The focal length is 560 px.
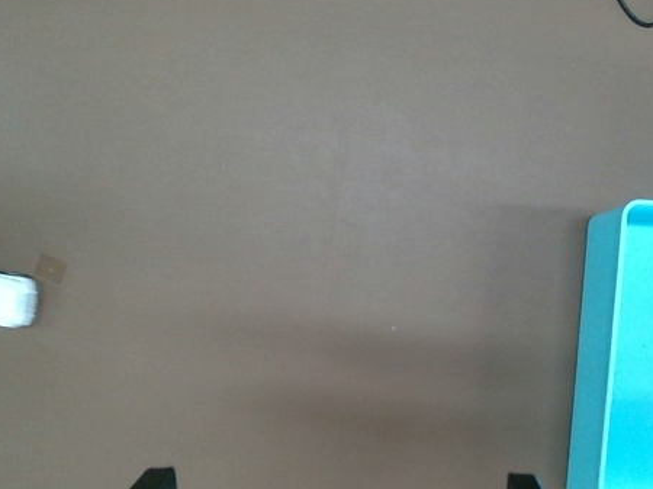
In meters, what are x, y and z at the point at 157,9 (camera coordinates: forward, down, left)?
(0.583, -0.229, 0.164)

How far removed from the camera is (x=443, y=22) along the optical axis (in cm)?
55.8

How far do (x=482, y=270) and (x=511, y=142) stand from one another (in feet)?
0.430

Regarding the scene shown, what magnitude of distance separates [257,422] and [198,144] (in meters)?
0.290

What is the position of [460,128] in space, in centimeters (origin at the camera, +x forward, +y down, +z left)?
(55.8, -11.6, -13.5)

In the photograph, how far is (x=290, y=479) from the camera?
22.82 inches

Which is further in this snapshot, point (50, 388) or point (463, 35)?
point (50, 388)

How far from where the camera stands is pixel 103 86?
1.933 ft

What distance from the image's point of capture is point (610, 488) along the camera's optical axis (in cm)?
54.9

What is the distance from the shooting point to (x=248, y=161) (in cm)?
57.8

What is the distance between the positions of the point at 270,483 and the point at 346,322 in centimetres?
18.9

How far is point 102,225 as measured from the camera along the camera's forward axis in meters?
0.592

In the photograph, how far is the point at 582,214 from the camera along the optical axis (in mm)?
548

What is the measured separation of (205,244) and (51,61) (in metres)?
0.233

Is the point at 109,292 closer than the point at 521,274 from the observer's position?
No

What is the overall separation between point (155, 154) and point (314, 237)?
6.99 inches

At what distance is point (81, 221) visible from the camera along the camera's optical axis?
594mm

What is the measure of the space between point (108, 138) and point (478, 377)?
445mm

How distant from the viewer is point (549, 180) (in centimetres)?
55.1

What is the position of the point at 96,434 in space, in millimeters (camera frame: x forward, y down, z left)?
(597, 199, 239)
